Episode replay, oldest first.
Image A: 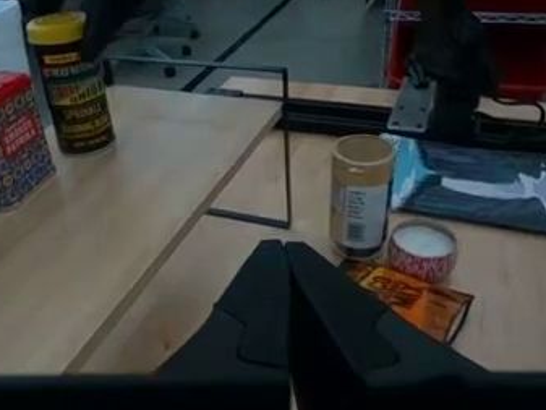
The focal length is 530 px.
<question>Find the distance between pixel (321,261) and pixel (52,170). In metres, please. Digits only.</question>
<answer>0.359</answer>
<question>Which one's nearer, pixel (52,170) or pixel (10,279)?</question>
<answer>pixel (10,279)</answer>
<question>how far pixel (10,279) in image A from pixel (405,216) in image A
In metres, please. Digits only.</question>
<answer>0.413</answer>
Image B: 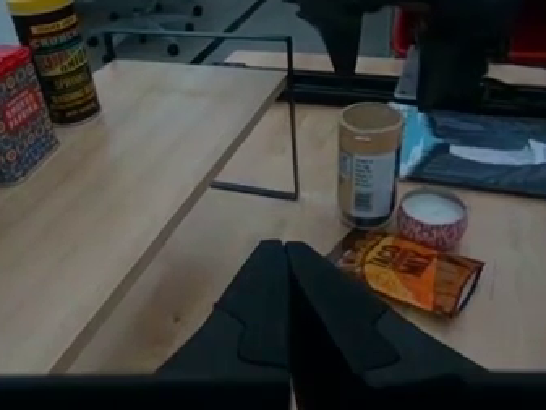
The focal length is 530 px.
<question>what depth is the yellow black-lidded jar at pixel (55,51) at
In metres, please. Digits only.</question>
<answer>0.390</answer>
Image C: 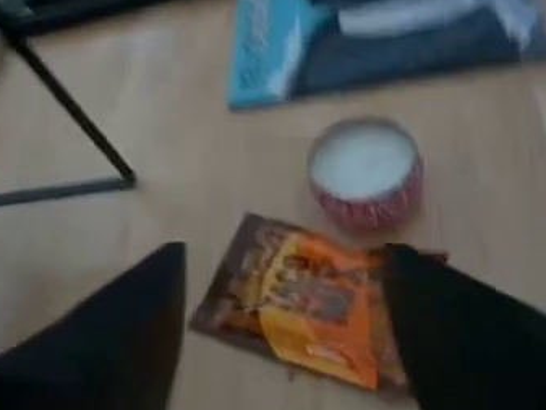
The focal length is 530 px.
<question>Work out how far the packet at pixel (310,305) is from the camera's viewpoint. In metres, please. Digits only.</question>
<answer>0.273</answer>
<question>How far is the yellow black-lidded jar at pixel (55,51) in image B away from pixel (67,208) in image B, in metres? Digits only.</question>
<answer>0.137</answer>
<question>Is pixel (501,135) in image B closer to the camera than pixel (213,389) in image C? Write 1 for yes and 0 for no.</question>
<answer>0</answer>
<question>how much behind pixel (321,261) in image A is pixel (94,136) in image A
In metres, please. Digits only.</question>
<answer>0.330</answer>
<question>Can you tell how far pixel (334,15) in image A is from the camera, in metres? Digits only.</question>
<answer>3.875</answer>
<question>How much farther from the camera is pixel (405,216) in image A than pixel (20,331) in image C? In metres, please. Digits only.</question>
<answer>0.256</answer>
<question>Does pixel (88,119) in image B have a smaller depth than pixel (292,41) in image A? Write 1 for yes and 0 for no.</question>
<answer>1</answer>
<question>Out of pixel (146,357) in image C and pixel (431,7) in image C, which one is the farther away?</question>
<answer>pixel (431,7) in image C</answer>
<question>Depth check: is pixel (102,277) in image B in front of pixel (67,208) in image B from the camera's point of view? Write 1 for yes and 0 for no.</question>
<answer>1</answer>
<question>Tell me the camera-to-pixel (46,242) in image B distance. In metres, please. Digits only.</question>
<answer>0.311</answer>
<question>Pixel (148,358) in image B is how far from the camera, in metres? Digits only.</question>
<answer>0.415</answer>
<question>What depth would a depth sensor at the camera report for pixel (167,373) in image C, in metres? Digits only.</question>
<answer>0.089</answer>
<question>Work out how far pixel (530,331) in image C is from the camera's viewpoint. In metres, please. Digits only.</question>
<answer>0.071</answer>
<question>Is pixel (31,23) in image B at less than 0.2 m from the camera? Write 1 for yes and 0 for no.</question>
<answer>0</answer>
